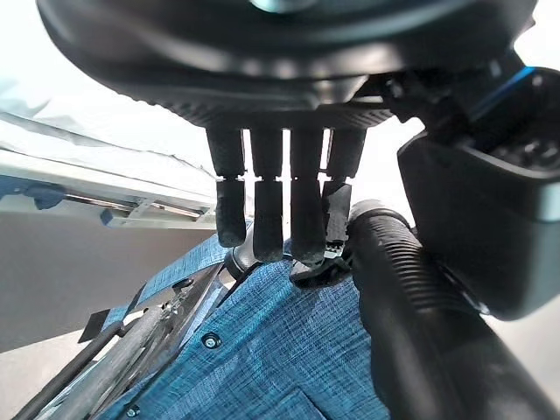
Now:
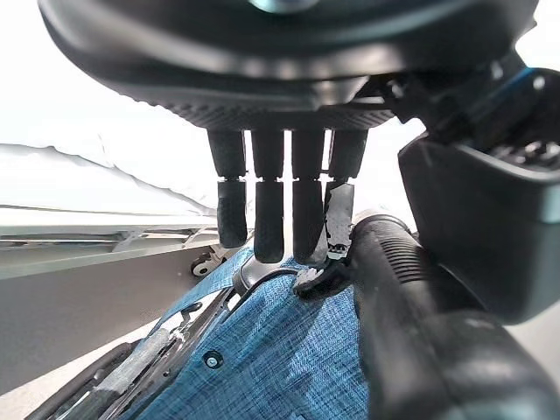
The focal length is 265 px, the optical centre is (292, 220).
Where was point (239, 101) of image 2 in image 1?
on the gripper
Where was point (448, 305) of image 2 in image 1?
on the gripper
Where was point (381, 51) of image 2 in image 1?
on the gripper
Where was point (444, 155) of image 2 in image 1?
on the gripper
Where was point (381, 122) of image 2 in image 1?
on the gripper
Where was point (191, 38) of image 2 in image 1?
on the gripper
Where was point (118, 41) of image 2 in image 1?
on the gripper
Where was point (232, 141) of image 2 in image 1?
on the gripper
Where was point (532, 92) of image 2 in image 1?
on the gripper
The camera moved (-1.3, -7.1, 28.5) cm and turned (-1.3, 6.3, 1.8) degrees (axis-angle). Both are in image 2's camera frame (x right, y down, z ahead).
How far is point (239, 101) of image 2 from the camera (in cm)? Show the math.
Match in image 1: it moves with the camera, so can't triangulate
Estimated depth ≈ 6.3 cm
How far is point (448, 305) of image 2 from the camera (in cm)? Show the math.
Match in image 1: it moves with the camera, so can't triangulate
Estimated depth ≈ 6.7 cm
